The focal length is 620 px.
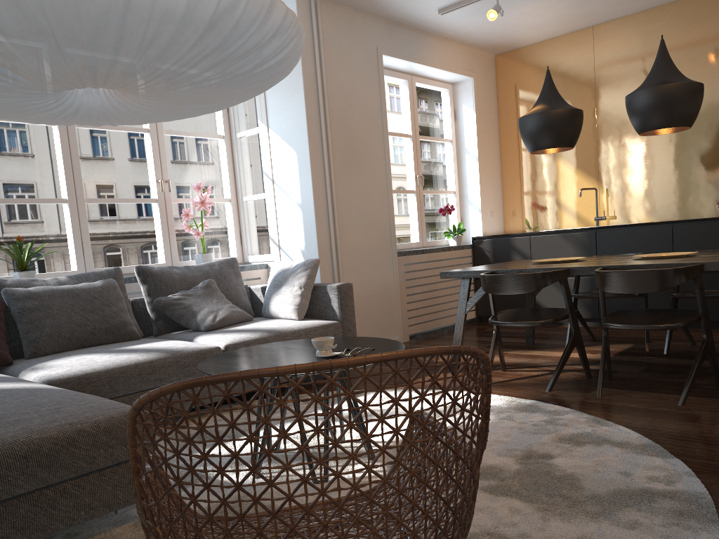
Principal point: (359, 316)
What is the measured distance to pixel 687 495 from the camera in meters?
2.01

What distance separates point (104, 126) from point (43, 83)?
292cm

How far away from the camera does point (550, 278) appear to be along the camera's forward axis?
11.3ft

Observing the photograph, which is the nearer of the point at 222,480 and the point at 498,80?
the point at 222,480

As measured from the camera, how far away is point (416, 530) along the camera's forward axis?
1.13 m

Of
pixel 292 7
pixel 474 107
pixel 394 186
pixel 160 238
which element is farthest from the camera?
pixel 394 186

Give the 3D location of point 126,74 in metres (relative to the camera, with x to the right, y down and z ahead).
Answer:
(-0.68, -0.71, 1.83)

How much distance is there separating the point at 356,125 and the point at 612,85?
262 cm

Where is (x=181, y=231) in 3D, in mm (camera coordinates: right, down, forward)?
(-14796, -7063, 51615)

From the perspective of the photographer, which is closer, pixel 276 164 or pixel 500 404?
pixel 500 404

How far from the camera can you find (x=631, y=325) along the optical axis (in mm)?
3118

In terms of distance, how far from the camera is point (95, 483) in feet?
6.47

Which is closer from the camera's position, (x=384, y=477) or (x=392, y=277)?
(x=384, y=477)

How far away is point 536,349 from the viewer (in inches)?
186

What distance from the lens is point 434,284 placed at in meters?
5.90

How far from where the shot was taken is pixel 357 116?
5088 millimetres

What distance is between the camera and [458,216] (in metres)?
6.60

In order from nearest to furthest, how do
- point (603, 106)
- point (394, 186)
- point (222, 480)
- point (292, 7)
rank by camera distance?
point (222, 480) → point (292, 7) → point (603, 106) → point (394, 186)

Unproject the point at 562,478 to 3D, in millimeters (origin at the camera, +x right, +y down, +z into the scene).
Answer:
(730, 585, 2230)

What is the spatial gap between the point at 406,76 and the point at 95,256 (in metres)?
49.0

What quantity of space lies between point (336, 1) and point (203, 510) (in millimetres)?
4696

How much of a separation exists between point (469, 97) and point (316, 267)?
3200 millimetres

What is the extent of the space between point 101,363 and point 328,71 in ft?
9.71
